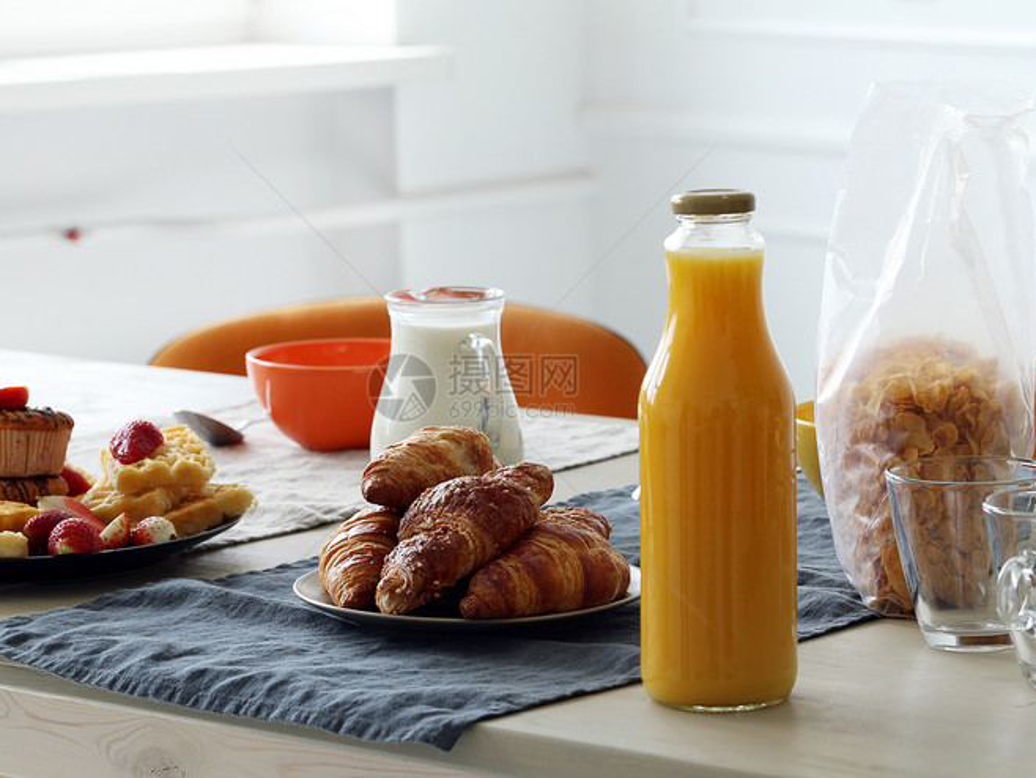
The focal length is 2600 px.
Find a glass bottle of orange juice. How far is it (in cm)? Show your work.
Pixel: (715, 473)
Opposite edges: (710, 189), (720, 709)
Apparent size = sqrt((720 - 710)**2 + (709 - 189)**2) = 520 px
True size ~ 25.6 cm
Depth = focal length * true size / apparent size = 2600 * 25.6 / 520 = 128.0 cm
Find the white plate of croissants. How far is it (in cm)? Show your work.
Pixel: (465, 544)
Opposite edges: (329, 537), (638, 572)
Apparent size = sqrt((638 - 329)**2 + (572 - 537)**2) = 311 px
True size ~ 17.2 cm
Depth = focal length * true size / apparent size = 2600 * 17.2 / 311 = 143.8 cm
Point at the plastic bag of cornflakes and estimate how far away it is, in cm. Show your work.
Pixel: (925, 309)
Opposite edges: (877, 611), (958, 87)
Apparent size = sqrt((958 - 877)**2 + (611 - 87)**2) = 530 px
True size ~ 30.2 cm
Depth = focal length * true size / apparent size = 2600 * 30.2 / 530 = 148.2 cm
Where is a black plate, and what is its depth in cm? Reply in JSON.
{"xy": [16, 564], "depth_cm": 156.2}
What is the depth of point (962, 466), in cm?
144.0
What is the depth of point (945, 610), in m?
1.424
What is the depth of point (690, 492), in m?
1.281
